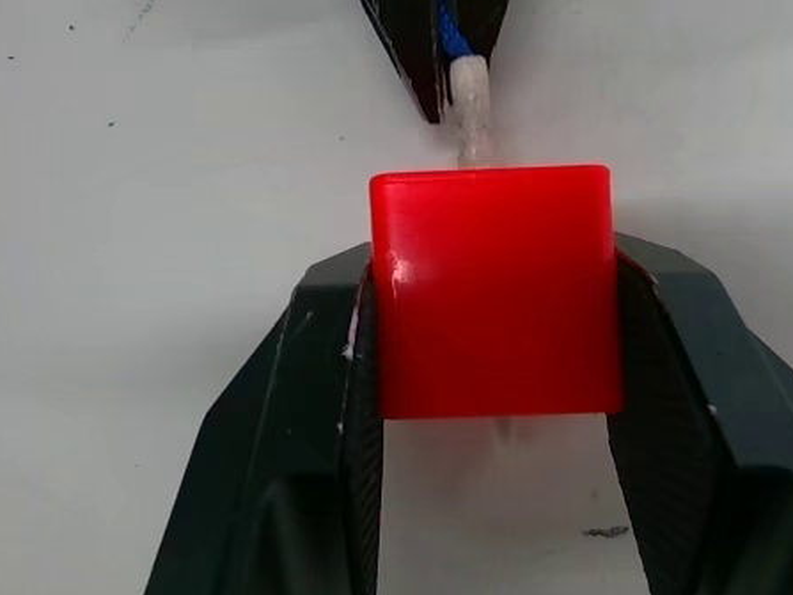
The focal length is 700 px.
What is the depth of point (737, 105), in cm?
10.9
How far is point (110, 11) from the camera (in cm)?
12.2
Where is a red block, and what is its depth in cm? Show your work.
Pixel: (494, 288)
Edge pixels: (490, 167), (501, 414)
Apparent span = √((501 - 490)² + (414 - 167)²) = 247 px
True span ≈ 2.9 cm
Distance = focal length × true span / apparent span = 700 × 2.9 / 247 = 8.2 cm
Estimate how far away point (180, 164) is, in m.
0.114
